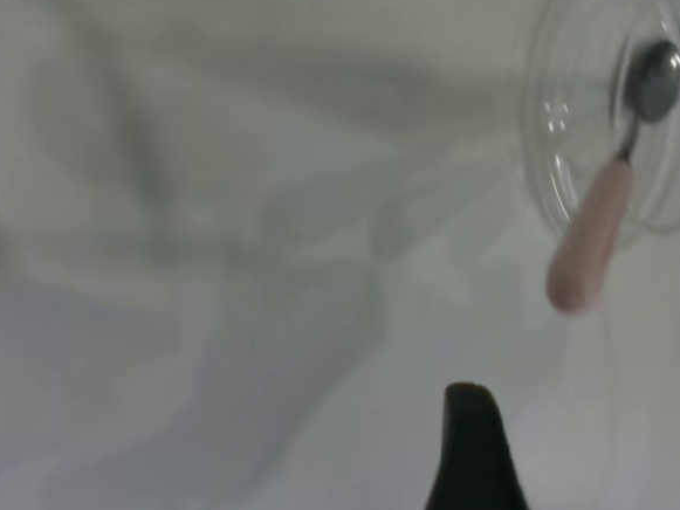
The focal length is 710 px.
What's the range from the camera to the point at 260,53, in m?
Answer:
about 0.153 metres
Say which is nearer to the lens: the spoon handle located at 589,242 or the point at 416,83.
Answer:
the spoon handle located at 589,242
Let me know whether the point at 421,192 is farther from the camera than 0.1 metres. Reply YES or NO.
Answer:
YES
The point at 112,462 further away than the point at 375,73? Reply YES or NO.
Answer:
NO
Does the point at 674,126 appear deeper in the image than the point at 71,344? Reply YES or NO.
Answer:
YES
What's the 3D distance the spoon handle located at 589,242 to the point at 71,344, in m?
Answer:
about 0.107 metres
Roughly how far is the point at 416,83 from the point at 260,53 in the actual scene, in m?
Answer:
about 0.047 metres
